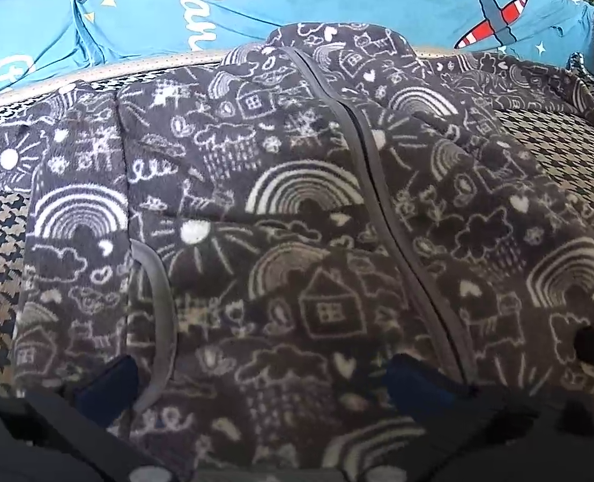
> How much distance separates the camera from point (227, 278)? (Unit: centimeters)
Approx. 18.6 cm
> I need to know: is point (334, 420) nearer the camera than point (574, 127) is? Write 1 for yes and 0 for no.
1
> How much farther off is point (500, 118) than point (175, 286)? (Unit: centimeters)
Approx. 20.4 cm
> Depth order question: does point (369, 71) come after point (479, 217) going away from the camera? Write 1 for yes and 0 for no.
1
